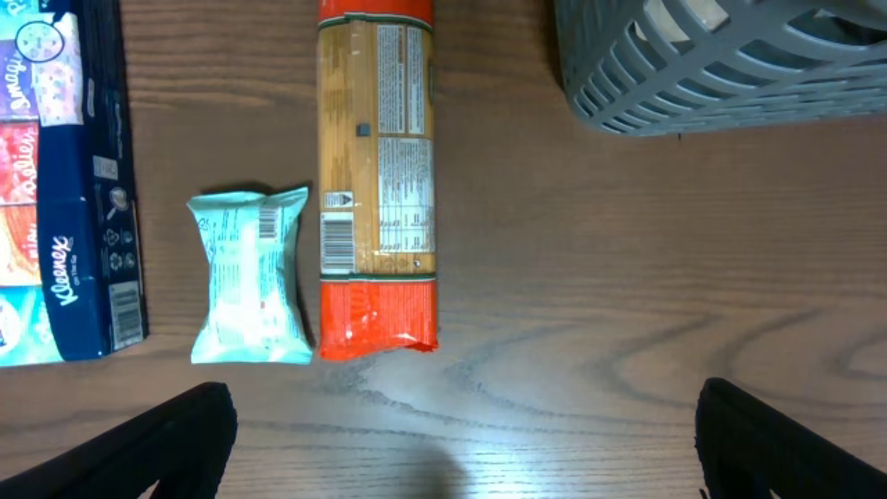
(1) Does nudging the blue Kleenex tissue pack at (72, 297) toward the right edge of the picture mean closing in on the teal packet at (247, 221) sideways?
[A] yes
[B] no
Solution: [A]
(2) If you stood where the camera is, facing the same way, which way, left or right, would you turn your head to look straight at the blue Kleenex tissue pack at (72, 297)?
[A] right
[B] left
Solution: [B]
